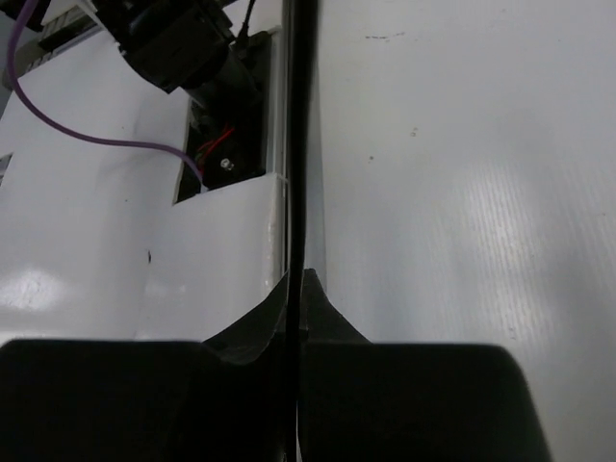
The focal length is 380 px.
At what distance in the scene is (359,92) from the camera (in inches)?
13.88

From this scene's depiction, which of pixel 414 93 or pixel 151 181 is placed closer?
pixel 414 93

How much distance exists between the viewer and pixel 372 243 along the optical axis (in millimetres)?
286

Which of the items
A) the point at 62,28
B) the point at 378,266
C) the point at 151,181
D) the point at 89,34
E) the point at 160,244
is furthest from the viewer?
the point at 62,28

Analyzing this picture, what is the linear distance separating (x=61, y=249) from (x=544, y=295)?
1.653 ft

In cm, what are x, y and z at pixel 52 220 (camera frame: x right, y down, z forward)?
(-34.6, -1.0, 48.9)

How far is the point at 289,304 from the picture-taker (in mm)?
103

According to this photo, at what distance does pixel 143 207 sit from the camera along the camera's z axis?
0.418 metres

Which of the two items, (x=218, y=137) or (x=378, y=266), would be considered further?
(x=218, y=137)

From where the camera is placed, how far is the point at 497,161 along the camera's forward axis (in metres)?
0.270

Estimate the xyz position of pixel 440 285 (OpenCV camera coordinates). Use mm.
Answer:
(83, 38, 253)

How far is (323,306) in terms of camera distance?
0.332 ft

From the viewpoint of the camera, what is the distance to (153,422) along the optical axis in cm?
2.9

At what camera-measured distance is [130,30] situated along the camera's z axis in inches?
11.33

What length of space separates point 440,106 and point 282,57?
0.202 meters

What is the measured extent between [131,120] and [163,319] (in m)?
0.298

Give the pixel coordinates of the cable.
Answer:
(300,144)

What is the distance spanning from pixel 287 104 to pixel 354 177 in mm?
135
